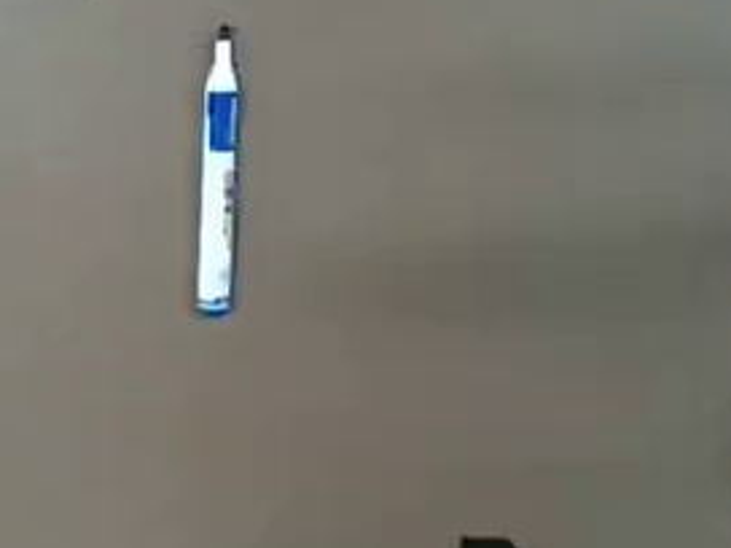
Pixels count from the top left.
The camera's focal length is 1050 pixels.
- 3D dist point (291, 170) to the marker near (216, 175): 36 millimetres
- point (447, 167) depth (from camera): 501 millimetres
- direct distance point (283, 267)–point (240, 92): 86 millimetres
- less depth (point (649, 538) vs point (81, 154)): Point (81, 154)
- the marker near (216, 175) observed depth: 487 millimetres
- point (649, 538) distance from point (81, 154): 339 millimetres
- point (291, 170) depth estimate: 493 millimetres
